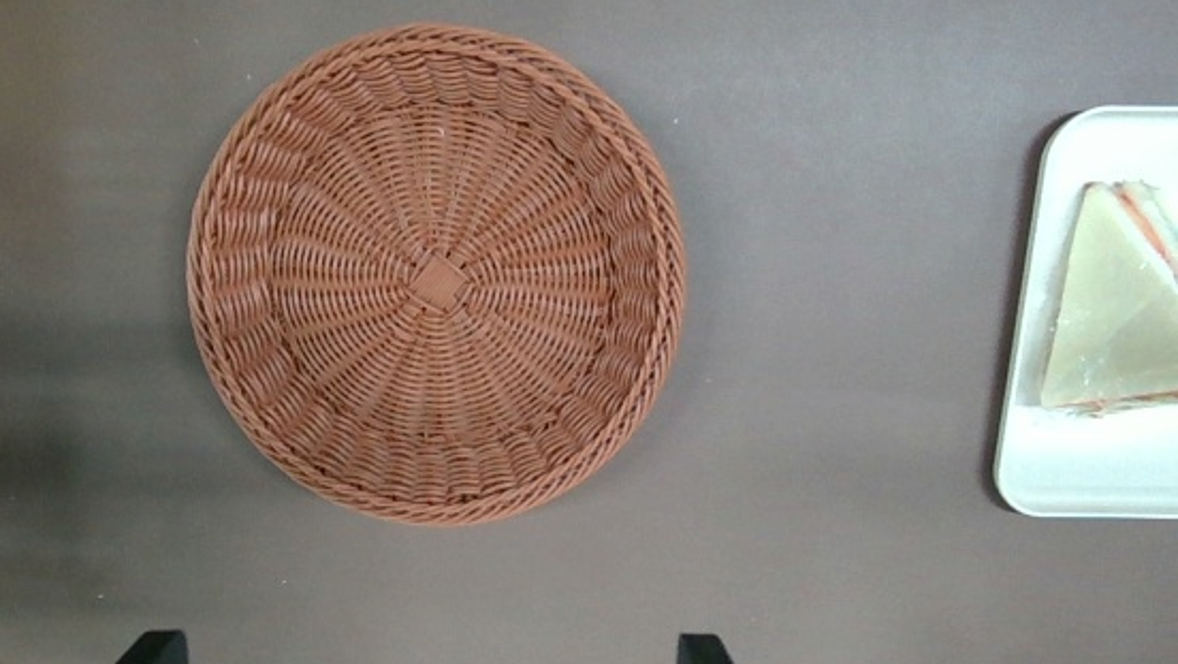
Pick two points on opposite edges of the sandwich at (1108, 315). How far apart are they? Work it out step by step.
True size ≈ 14.2 cm
Endpoints: (1108, 184), (1108, 410)
Size in pixels = 410 − 184 = 226 px
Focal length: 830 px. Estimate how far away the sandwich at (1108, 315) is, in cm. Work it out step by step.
Depth = focal length × true size / size in pixels = 830 × 14.2 / 226 = 52.2 cm
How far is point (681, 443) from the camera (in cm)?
56.2
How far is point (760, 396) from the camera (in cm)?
55.3
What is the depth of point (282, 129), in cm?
48.4
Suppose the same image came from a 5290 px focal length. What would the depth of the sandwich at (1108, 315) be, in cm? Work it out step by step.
Depth = focal length × true size / size in pixels = 5290 × 14.2 / 226 = 332.4 cm
